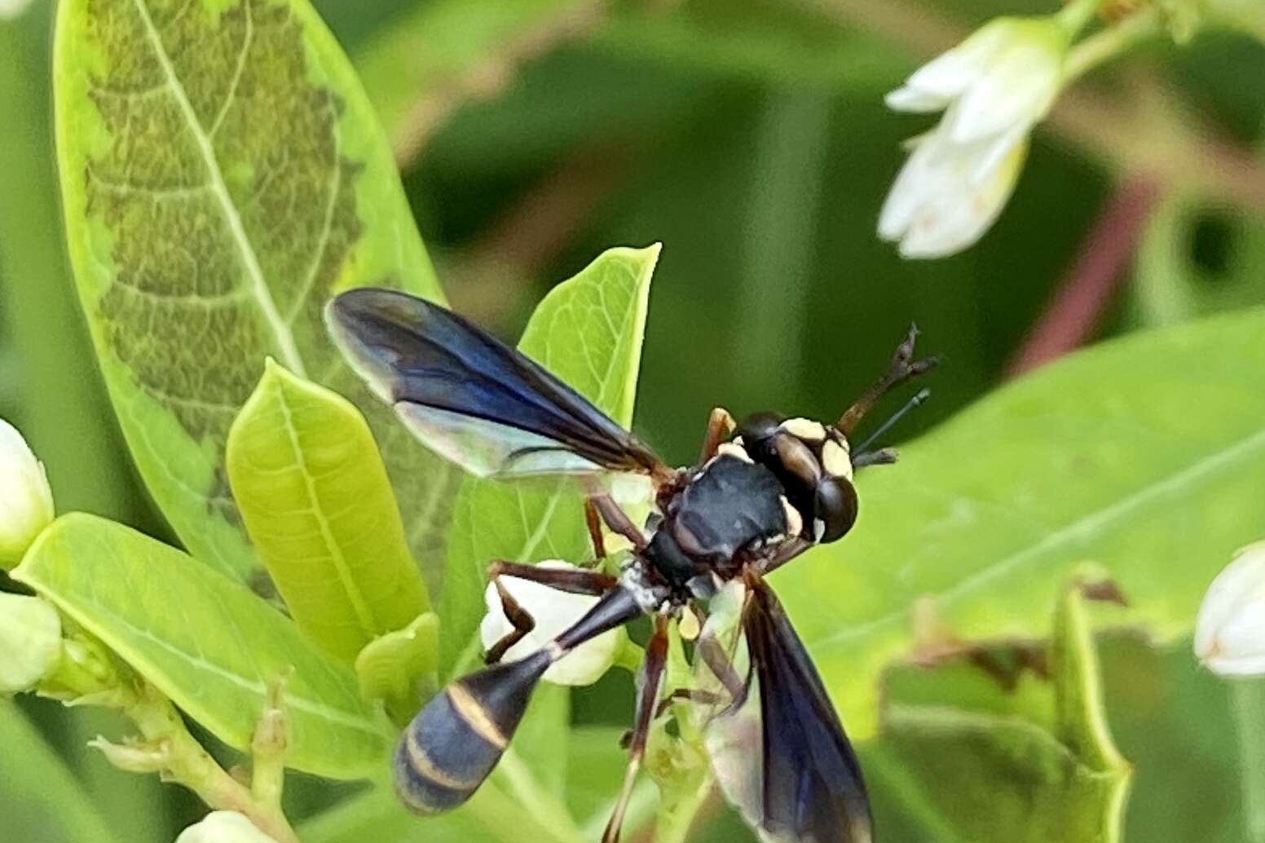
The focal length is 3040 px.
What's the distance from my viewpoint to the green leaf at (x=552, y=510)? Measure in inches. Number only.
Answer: 3.1
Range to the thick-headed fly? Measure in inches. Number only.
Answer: 3.1
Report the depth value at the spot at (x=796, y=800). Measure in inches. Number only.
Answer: 2.7
